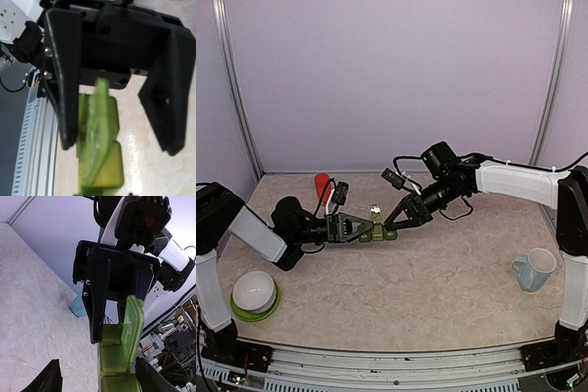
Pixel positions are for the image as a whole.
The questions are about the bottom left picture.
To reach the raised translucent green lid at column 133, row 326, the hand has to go right.
